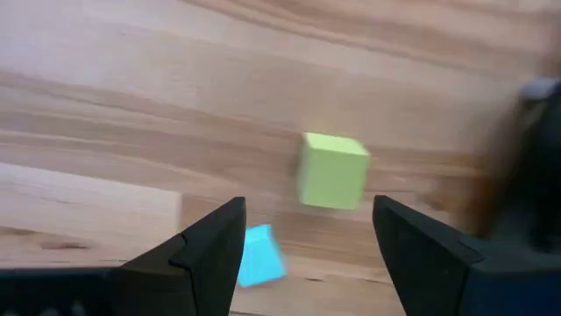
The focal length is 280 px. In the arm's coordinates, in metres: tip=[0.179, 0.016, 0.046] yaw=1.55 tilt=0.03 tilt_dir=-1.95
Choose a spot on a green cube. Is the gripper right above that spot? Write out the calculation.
Green cube: at (333, 169)
Spot straight below the gripper: (309, 175)
Offset right in the image ≈ 0.011 m
Offset up in the image ≈ 0.003 m
Image right, in the arm's axes = (cos(yaw), sin(yaw)) = (cos(1.55), sin(1.55)) = (0.021, 1.000)
Image up, in the arm's axes = (-sin(yaw), cos(yaw)) = (-1.000, 0.021)
Move = offset right × image right + offset up × image up = 0.011 × (0.021, 1.000) + 0.003 × (-1.000, 0.021) = (-0.003, 0.011) m
Goal = tip + move = (0.179, 0.016) + (-0.003, 0.011) = (0.176, 0.027) m
Distance to move = √((-0.003)² + 0.011²) = 0.011 m
Lined up (within 0.02 m)? 0.011 < 0.02, so yes
